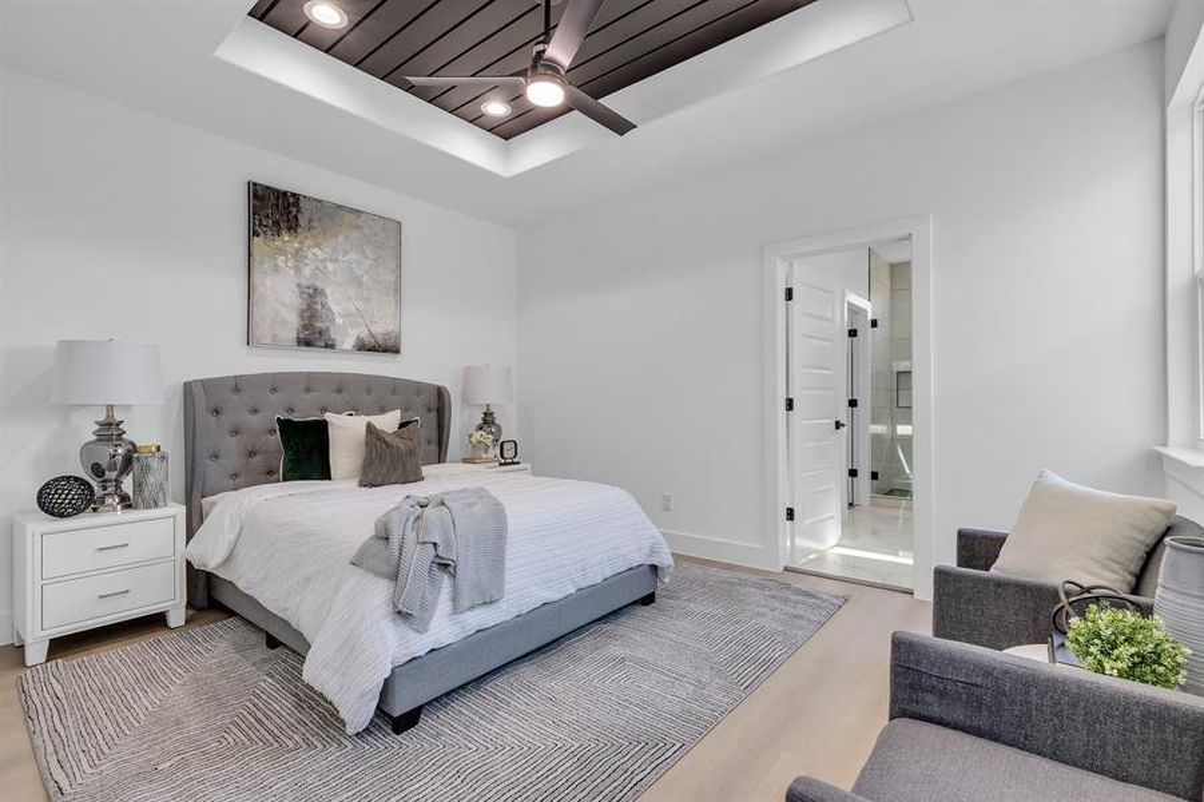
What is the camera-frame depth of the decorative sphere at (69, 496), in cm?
263.3
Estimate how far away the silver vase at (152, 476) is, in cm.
284.8
